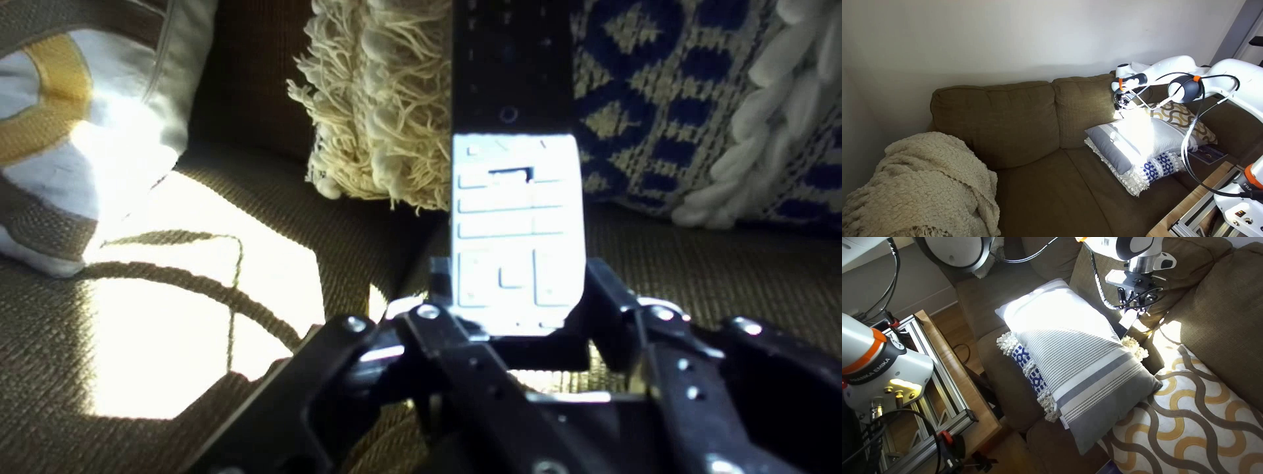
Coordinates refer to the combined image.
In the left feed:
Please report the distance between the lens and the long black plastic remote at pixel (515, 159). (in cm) 16.1 cm
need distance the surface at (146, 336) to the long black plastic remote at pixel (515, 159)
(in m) 0.169 m
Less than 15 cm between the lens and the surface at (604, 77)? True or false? false
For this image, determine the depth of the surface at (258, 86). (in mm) 359 mm
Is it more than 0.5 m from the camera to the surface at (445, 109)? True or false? false
